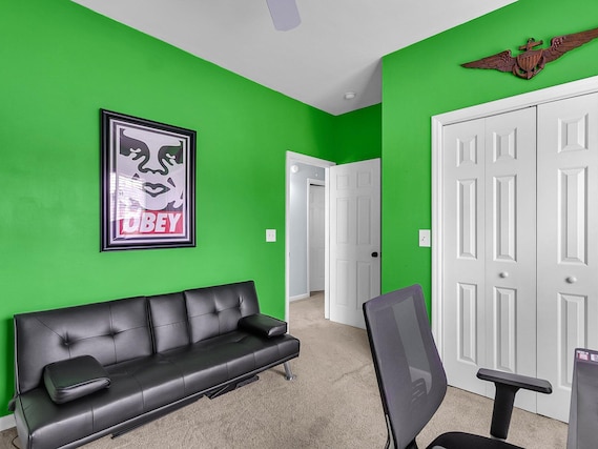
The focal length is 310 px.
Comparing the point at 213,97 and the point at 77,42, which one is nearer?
the point at 77,42

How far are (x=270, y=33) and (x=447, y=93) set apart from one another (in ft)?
4.87

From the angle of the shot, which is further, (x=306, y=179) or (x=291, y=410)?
(x=306, y=179)

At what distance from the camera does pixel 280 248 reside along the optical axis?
3.64m

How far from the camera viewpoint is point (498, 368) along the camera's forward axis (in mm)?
2187

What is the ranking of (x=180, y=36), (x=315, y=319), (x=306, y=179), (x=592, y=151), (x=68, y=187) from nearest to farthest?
(x=592, y=151)
(x=68, y=187)
(x=180, y=36)
(x=315, y=319)
(x=306, y=179)

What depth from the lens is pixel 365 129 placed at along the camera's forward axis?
404 cm

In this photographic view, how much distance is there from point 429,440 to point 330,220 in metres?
2.87

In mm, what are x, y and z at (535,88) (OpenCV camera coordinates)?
(1580, -904, 2036)

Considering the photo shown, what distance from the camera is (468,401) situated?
2205mm

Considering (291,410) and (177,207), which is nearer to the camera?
(291,410)

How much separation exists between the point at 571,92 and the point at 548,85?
0.48 ft

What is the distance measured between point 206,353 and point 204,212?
1.27 meters

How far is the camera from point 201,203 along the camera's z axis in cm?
292

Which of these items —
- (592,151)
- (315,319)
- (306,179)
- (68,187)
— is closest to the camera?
(592,151)

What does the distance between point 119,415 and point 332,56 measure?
304 cm

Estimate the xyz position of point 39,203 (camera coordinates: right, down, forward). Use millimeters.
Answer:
(-1674, -136, 2102)

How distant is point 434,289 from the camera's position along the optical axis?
2.50 m

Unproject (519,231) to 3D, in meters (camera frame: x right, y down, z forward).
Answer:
(1.52, 0.05, 2.11)

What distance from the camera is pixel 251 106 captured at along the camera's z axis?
3.35 m

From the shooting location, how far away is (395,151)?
277cm

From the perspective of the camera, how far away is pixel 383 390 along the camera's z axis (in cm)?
90

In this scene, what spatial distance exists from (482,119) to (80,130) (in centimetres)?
288
